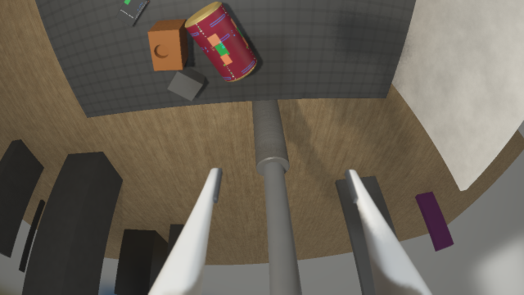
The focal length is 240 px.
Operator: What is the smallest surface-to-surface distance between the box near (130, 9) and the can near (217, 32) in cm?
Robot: 8 centimeters.
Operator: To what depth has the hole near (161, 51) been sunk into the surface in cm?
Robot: 1 centimeter.
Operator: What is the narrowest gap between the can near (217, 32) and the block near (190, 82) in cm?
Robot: 4 centimeters.
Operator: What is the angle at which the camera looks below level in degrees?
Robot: 42 degrees.
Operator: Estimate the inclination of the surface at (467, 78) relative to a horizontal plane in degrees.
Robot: 90 degrees.
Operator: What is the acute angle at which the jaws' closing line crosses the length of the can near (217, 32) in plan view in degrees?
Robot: 62 degrees.
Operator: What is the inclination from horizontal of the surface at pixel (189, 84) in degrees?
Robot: 0 degrees.
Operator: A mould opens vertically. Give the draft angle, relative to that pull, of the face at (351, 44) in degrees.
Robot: 90 degrees.
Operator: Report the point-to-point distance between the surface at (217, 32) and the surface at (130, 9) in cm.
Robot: 16 centimeters.
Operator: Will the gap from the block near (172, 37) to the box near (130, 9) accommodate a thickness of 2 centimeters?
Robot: Yes.
